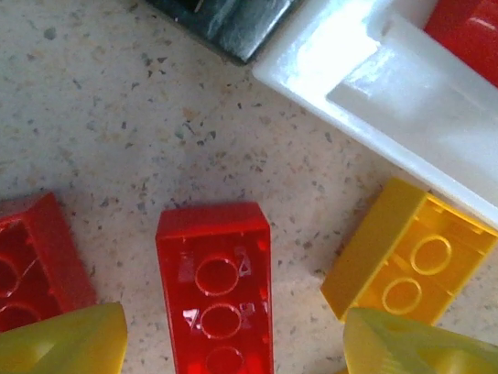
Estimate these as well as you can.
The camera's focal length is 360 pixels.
> Which direction, left or right, aligns the end effector with the yellow brick at (x=408, y=263)?
right
> how should u move the fingers to reach the black bin at (x=220, y=2) (side, height, depth)
Give it in meters.
left by 0.003, up by 0.075 and forward by 0.010
> Along the gripper's axis, how far is the red brick at (x=216, y=313) ahead of the jaws (meters)? Number only.
0.012
